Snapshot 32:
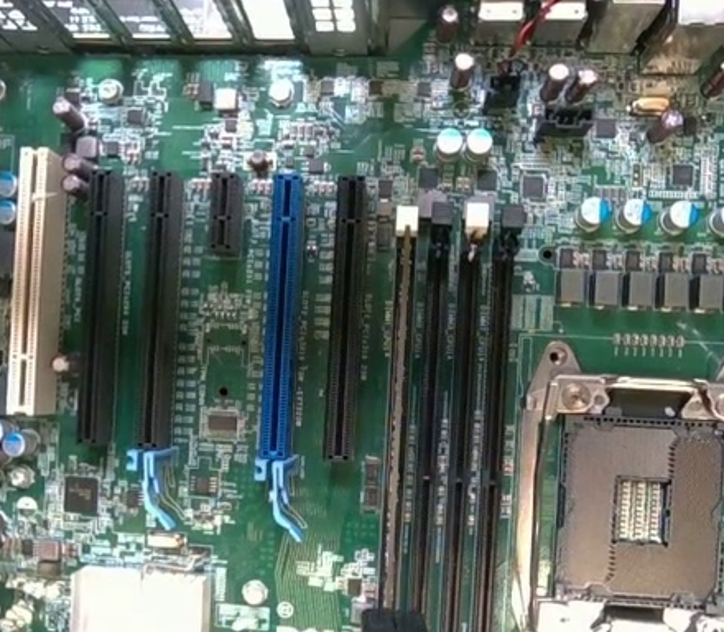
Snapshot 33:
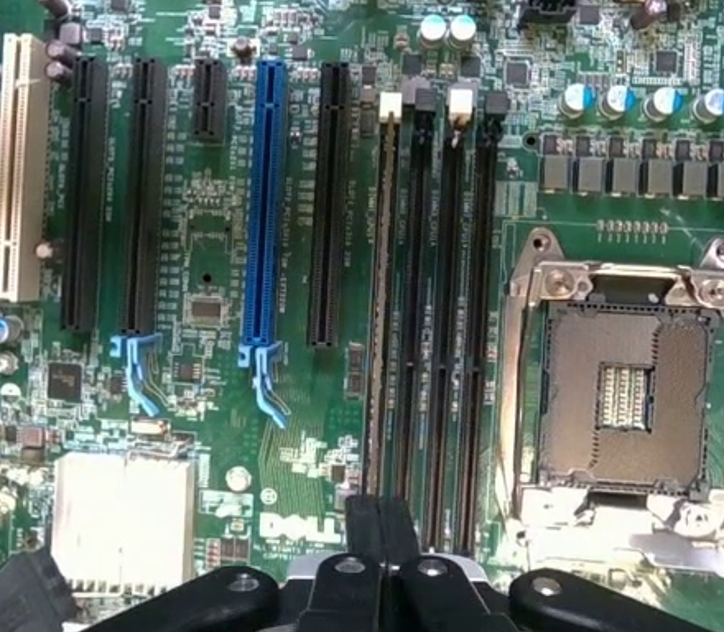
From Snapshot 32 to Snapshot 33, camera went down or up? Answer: Down
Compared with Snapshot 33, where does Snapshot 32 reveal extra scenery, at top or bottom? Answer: Top
